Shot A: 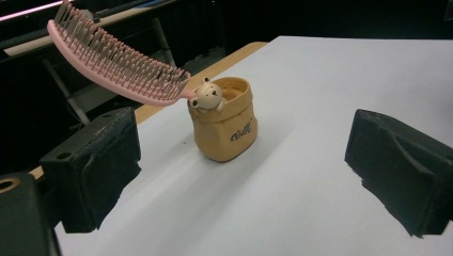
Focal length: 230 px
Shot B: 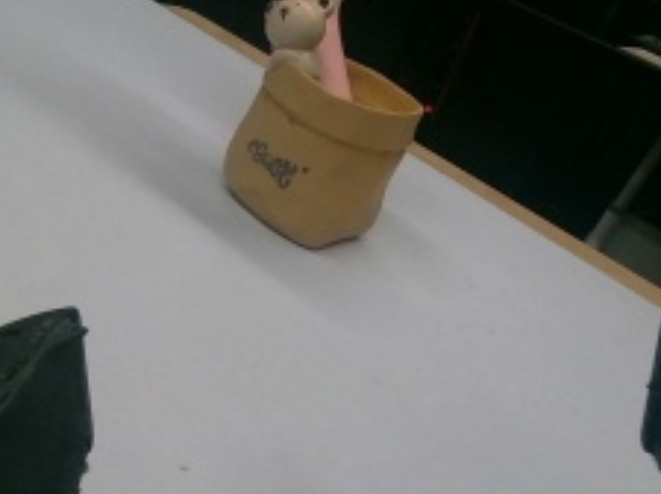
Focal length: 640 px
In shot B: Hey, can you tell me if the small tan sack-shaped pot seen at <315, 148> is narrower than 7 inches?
yes
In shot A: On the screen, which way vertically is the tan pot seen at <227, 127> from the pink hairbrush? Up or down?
down
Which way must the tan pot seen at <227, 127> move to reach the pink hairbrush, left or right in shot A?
left
